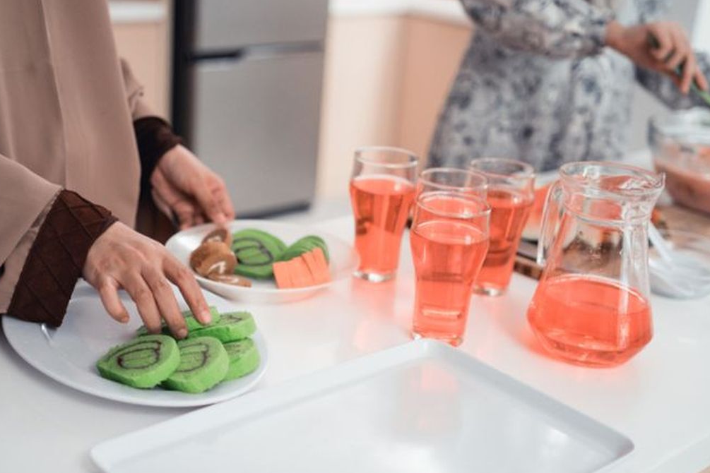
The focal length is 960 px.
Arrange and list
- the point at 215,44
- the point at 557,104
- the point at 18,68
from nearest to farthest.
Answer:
the point at 18,68 < the point at 557,104 < the point at 215,44

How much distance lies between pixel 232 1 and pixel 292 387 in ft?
8.53

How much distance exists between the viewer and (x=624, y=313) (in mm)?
968

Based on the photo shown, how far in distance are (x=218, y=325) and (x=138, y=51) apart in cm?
240

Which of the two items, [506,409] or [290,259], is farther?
[290,259]

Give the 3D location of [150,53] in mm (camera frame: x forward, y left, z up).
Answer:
(3162, 672, 604)

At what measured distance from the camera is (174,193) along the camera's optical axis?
4.36 ft

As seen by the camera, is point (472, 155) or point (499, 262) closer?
point (499, 262)

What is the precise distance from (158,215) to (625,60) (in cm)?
121

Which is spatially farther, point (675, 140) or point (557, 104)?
point (557, 104)

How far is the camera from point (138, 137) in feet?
4.36

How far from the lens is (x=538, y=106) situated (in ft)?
7.05

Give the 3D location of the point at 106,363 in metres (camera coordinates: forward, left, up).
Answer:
(0.84, 0.22, -0.11)

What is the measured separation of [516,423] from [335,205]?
3.13 meters

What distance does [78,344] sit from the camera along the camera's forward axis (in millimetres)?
905

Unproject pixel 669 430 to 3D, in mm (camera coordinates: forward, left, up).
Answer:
(891, -290, -179)

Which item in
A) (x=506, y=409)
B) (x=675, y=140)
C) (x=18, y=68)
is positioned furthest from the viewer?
(x=675, y=140)

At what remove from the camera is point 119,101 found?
120cm

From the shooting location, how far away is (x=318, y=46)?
11.8ft

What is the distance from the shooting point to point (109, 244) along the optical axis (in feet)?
2.99

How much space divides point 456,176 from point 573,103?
3.67ft

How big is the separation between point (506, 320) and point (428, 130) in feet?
9.59

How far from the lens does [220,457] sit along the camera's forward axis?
76 centimetres
